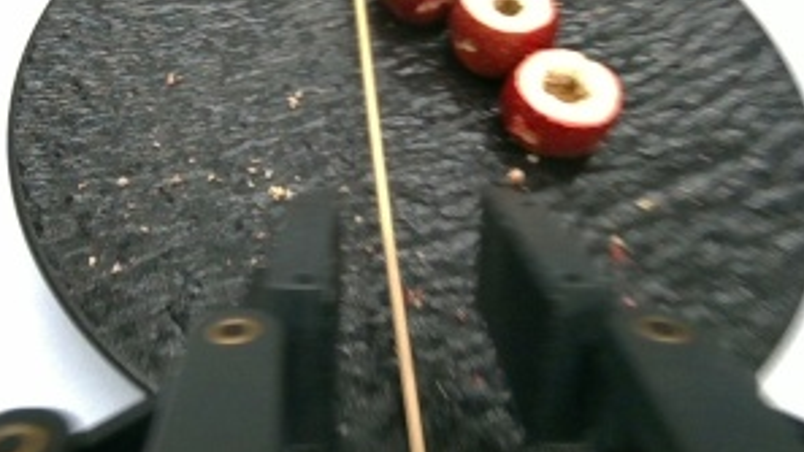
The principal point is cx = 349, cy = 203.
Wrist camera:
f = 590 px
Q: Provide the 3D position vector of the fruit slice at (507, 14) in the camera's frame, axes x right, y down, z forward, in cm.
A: (4.5, -5.4, 16.9)
